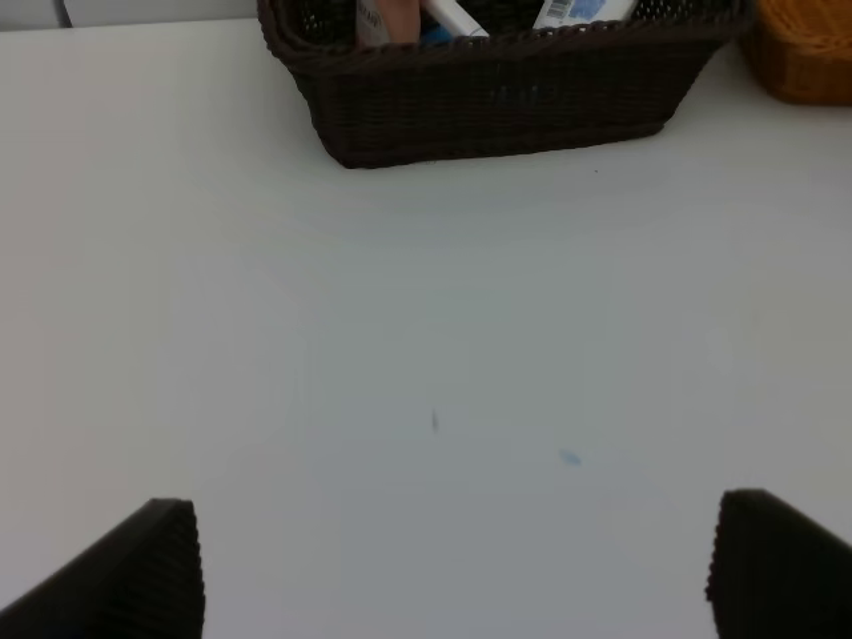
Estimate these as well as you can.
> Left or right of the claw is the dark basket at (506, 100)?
right
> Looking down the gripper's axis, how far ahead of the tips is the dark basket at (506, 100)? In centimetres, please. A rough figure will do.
approx. 38 centimetres
